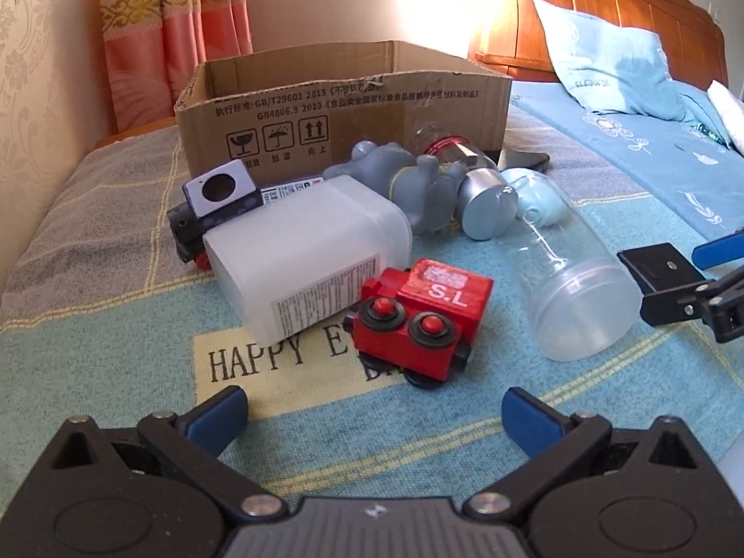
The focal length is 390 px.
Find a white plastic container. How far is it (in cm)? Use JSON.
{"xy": [291, 262], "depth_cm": 15.5}
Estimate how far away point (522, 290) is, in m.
0.189
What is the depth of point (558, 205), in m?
0.233
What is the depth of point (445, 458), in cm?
13.4
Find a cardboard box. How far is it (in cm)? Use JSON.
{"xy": [291, 111], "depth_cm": 22.6}
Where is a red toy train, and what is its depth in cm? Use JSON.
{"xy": [416, 321], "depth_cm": 14.6}
